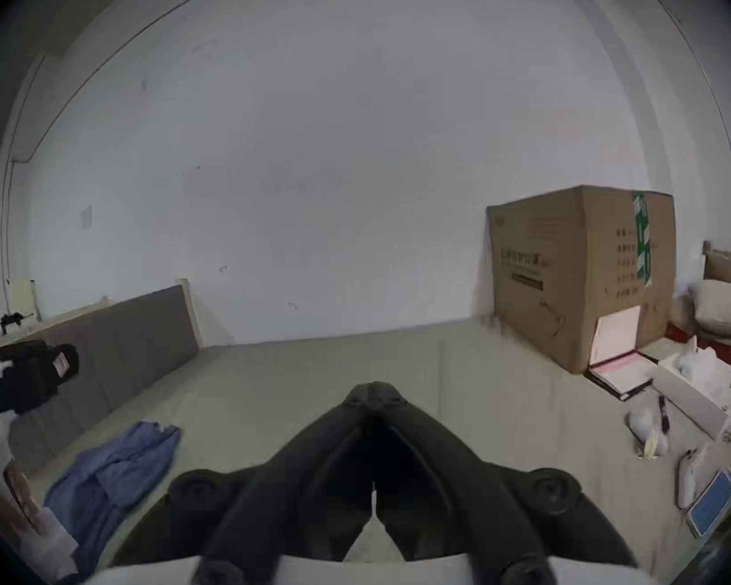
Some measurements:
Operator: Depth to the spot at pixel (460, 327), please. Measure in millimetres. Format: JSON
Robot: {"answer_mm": 1017}
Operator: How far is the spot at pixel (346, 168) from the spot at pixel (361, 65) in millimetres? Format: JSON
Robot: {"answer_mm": 559}
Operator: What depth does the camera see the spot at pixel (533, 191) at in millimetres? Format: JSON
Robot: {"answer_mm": 965}
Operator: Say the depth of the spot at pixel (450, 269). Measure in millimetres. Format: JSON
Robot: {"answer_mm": 1083}
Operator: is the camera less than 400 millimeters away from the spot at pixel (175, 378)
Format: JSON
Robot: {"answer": false}
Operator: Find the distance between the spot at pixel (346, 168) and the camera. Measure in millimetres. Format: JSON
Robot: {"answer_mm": 1013}
